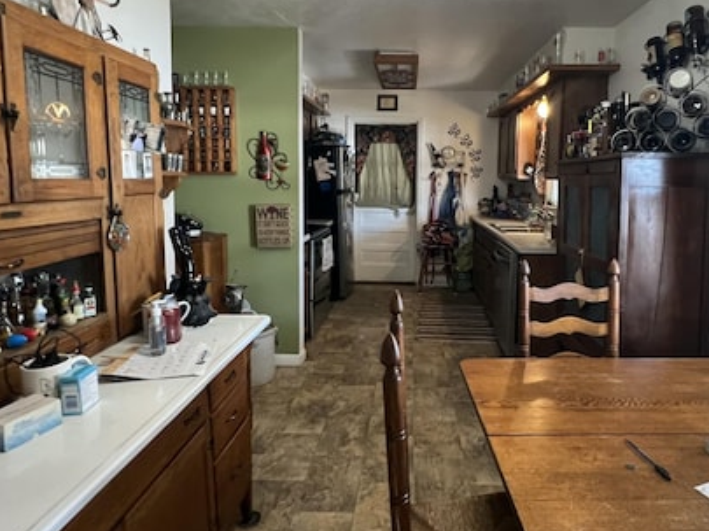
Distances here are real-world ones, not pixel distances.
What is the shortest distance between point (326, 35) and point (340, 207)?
196 cm

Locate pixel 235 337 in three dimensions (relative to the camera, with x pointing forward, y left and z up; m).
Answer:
(1.83, 0.44, -0.26)

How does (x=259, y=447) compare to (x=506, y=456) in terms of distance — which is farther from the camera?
(x=259, y=447)

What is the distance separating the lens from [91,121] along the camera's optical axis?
5.00 feet

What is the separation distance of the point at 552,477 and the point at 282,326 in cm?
279

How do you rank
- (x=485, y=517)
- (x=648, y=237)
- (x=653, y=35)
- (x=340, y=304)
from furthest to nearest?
(x=340, y=304)
(x=653, y=35)
(x=648, y=237)
(x=485, y=517)

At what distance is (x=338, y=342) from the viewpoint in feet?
13.5

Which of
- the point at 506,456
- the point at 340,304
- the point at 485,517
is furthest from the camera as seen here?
the point at 340,304

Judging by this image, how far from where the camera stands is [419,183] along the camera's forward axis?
5.77 metres

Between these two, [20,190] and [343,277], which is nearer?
[20,190]

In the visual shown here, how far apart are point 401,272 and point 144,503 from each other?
197 inches

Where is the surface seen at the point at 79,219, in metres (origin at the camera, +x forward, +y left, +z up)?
(1.52, 0.85, 0.16)

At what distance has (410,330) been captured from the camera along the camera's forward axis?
14.4ft

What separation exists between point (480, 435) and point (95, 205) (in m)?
2.20

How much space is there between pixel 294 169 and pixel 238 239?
680 millimetres

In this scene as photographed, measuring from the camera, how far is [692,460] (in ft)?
3.37

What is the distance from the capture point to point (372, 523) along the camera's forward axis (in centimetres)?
205

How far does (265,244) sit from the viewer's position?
11.4 ft

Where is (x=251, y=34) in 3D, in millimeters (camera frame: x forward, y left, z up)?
(3259, 740, 1702)

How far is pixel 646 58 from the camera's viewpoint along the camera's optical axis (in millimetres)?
2600

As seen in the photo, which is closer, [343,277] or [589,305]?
[589,305]

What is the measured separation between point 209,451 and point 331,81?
14.8 ft

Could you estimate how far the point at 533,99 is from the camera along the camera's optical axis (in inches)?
157
